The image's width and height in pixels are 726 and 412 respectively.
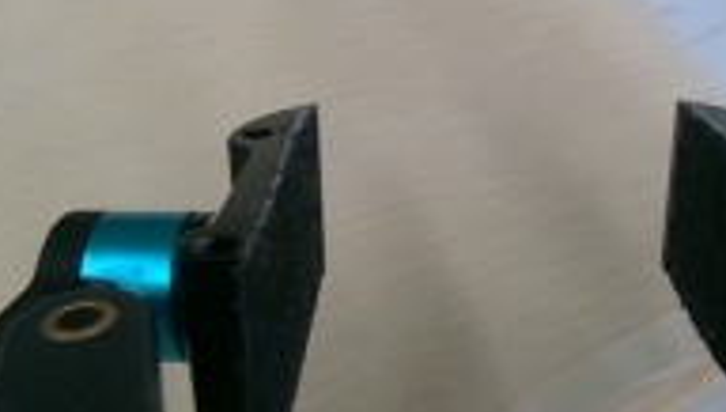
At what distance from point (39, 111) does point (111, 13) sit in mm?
32

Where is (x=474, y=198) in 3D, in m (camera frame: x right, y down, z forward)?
(0.023, -0.002, 0.171)

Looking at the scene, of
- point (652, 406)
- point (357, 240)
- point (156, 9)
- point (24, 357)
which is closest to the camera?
point (24, 357)

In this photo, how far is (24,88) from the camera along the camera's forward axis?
205 millimetres

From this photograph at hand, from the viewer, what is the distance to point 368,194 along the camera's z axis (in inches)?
6.90

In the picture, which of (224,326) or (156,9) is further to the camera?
(156,9)

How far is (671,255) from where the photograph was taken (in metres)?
0.111

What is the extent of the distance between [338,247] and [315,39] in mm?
56

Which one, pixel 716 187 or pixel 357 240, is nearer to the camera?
pixel 716 187

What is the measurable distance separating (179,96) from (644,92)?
10.7cm

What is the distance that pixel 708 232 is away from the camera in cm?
9.3

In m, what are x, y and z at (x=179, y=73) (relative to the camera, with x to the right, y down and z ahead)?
(-0.044, -0.032, 0.199)

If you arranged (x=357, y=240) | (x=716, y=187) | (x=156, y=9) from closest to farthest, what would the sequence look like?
(x=716, y=187) < (x=357, y=240) < (x=156, y=9)

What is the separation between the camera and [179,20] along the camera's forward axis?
20.8cm

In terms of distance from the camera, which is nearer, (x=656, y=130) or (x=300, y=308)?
(x=300, y=308)

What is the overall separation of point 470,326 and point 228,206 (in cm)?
8.5

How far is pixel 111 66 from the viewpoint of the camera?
20.4 centimetres

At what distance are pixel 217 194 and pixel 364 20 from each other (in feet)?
0.183

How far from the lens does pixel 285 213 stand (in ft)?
0.295

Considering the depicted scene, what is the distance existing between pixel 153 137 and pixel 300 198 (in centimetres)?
10.2

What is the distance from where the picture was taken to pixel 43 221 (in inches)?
7.30

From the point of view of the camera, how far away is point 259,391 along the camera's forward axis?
7.9cm

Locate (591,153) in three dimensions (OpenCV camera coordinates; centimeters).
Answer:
(4.9, -1.1, 17.2)
